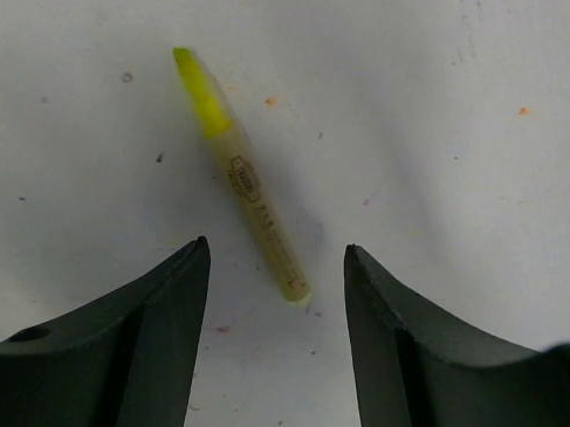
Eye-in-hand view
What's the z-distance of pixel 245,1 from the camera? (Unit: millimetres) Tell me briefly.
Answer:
129 mm or so.
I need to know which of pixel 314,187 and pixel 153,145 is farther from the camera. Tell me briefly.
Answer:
It would be pixel 314,187.
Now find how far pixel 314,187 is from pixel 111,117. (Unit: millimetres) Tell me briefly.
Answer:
Looks like 72 mm.
